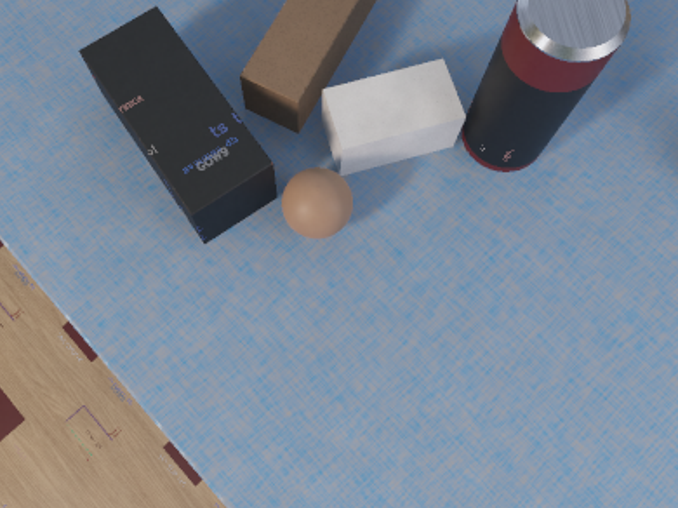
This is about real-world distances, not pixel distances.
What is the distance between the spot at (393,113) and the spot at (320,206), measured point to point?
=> 7cm
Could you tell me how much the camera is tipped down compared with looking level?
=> 73°
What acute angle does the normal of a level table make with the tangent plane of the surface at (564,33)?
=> 90°
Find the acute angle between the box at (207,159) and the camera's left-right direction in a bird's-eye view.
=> 55°
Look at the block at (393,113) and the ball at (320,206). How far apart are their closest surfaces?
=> 1cm
